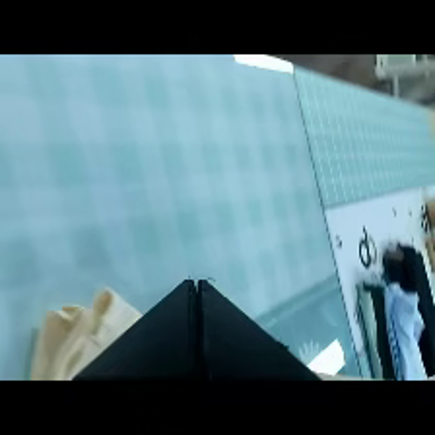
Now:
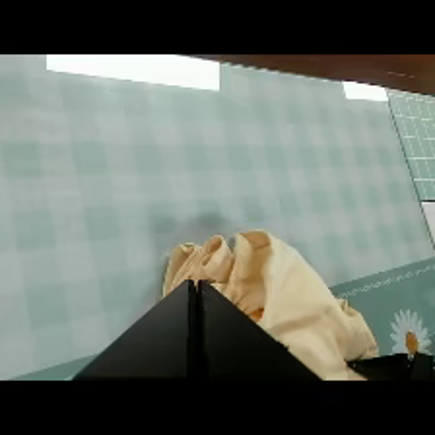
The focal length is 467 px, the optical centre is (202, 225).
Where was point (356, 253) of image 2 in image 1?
[258, 280]
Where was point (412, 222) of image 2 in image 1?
[315, 234]
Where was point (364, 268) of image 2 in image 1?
[265, 298]
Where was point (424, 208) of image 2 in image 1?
[327, 217]
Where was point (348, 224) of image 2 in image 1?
[250, 245]
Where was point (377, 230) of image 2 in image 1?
[281, 248]
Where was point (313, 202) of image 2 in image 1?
[210, 221]
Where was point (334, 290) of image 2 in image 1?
hidden
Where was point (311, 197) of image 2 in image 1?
[208, 214]
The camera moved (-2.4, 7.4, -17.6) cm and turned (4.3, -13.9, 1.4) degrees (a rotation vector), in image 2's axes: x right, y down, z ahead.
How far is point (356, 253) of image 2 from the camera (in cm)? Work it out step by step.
Match in image 1: (258, 280)
Lens distortion: small
With the camera's turn undone = (258, 280) rotated by (-4.3, 13.9, -1.4) degrees = (382, 318)
Disparity in y = 318 - 253 = 65 px
Pixels from centre = 318 - 225 = 93 px
Depth = (focal length · move down - pixels from centre · move ahead) / disparity = (467 · 7.4 - 93 · (-17.6)) / 65 = (3455.8 - (-1636.8)) / 65 = 5092.6 / 65 = 78.3 cm
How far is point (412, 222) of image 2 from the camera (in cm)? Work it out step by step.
Match in image 1: (315, 234)
Lens distortion: small
With the camera's turn undone = (315, 234) rotated by (-4.3, 13.9, -1.4) degrees = (447, 267)
Disparity in y = 267 - 222 = 45 px
Pixels from centre = 267 - 225 = 42 px
Depth = (focal length · move down - pixels from centre · move ahead) / disparity = (467 · 7.4 - 42 · (-17.6)) / 45 = (3455.8 - (-739.2)) / 45 = 4195 / 45 = 93.2 cm
